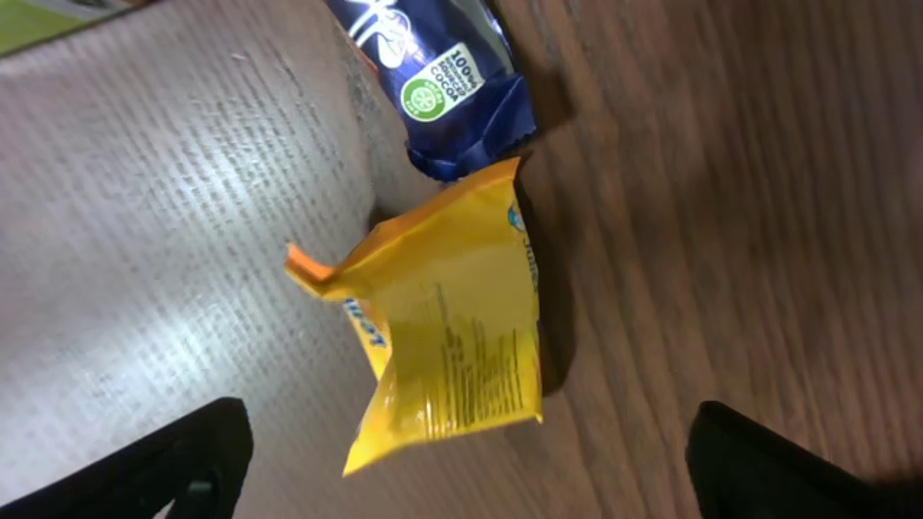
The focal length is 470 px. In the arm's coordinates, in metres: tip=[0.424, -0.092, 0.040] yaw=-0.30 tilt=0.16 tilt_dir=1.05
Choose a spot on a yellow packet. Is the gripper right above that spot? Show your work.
Yellow packet: at (434, 283)
Spot straight below the gripper: (457, 368)
Offset right in the picture: about -0.006 m
Offset up in the picture: about 0.022 m
Picture right, in the arm's axes = (cos(yaw), sin(yaw)) = (cos(-0.30), sin(-0.30)) = (0.955, -0.296)
Picture up, in the arm's axes = (-sin(yaw), cos(yaw)) = (0.296, 0.955)
Move = offset right * picture right + offset up * picture up = -0.006 * (0.955, -0.296) + 0.022 * (0.296, 0.955) = (0.001, 0.023) m
New position = tip + move = (0.424, -0.092) + (0.001, 0.023) = (0.425, -0.069) m
Distance to move = sqrt(0.001^2 + 0.023^2) = 0.023 m
Lined up (within 0.02 m)? 0.023 >= 0.02, so no
